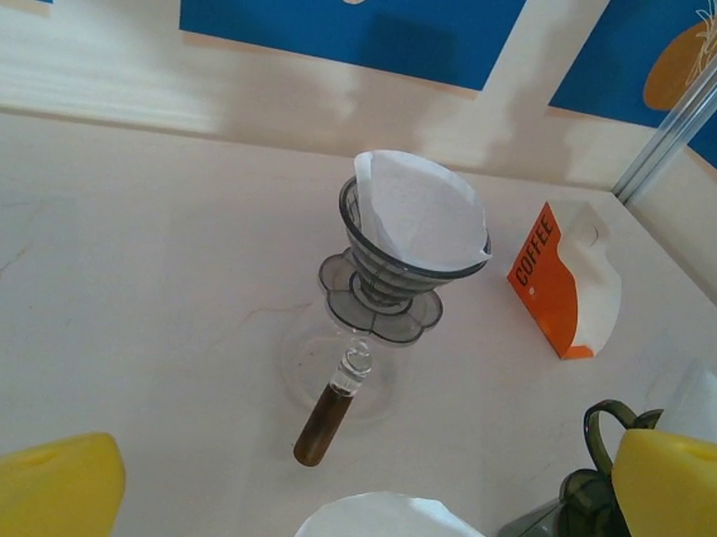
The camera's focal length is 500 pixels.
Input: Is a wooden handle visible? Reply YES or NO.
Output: YES
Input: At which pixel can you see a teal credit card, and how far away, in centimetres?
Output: I can't answer that: there isn't a teal credit card in the photo.
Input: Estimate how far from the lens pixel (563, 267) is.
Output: The distance between the lens and pixel (563, 267) is 52.6 cm.
